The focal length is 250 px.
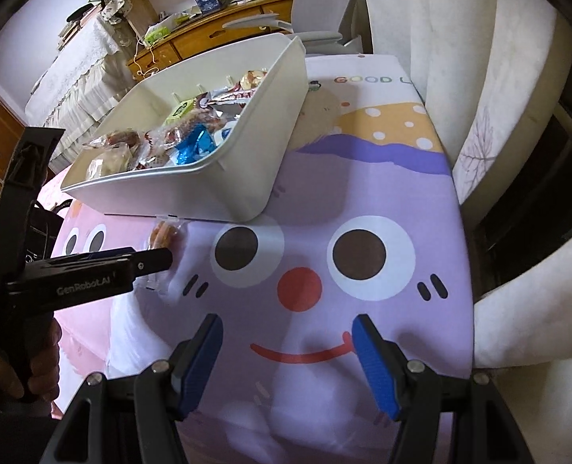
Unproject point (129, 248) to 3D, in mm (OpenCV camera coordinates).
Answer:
(-155, 13, 205)

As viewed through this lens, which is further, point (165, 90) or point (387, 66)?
point (165, 90)

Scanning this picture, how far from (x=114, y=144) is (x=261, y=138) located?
0.674ft

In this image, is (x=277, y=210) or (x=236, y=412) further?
(x=277, y=210)

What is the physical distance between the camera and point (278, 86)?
191 mm

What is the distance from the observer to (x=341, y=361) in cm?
14.3

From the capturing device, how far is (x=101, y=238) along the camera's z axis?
278mm

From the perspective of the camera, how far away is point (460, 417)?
0.05 m

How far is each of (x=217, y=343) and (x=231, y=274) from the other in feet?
0.31

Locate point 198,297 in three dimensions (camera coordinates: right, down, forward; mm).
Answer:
(-75, 55, 193)

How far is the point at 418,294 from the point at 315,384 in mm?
96

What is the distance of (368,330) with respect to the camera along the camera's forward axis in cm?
9.8

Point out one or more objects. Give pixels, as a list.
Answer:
- wooden dresser [215,33]

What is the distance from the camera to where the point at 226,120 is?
23.9 cm

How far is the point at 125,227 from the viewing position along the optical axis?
0.27m

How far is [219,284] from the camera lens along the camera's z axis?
193mm

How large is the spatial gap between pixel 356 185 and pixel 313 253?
7.3cm

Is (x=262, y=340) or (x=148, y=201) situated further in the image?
(x=148, y=201)
